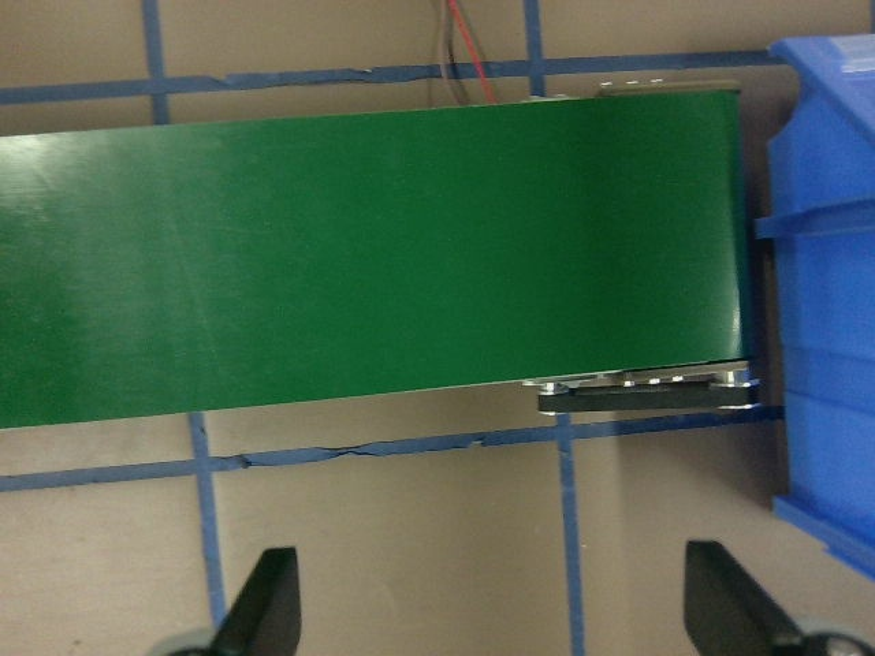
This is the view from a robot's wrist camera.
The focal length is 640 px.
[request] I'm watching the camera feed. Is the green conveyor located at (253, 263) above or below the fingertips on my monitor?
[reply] In the picture, the green conveyor located at (253, 263) is above the fingertips.
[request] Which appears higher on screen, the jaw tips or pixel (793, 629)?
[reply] The jaw tips are higher in the camera image.
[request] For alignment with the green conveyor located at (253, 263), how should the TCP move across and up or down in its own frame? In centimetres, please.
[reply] In gripper coordinates, pointing the fingers straight at the green conveyor located at (253, 263) calls for a shift of 11.1 cm to the left and 7.2 cm up.
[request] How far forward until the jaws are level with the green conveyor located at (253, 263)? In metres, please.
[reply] Something like 0.185 m.
